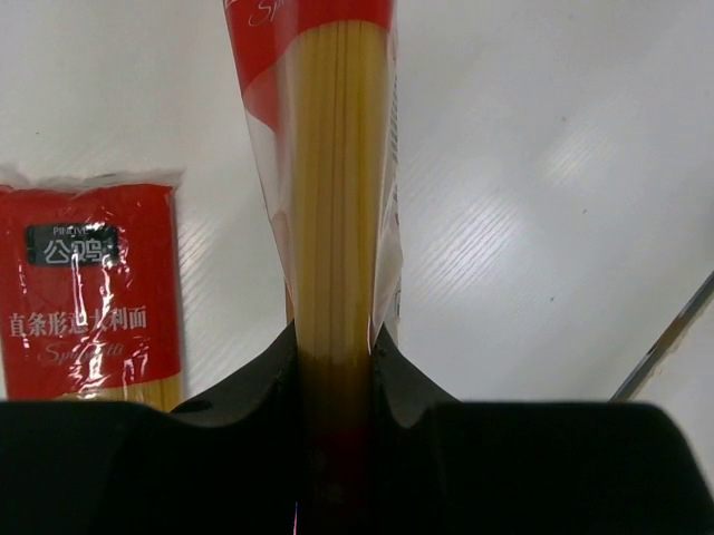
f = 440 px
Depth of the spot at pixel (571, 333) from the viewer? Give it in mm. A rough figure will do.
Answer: 336mm.
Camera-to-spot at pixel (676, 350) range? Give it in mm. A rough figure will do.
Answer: 369mm.
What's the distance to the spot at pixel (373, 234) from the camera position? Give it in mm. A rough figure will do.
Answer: 98mm.
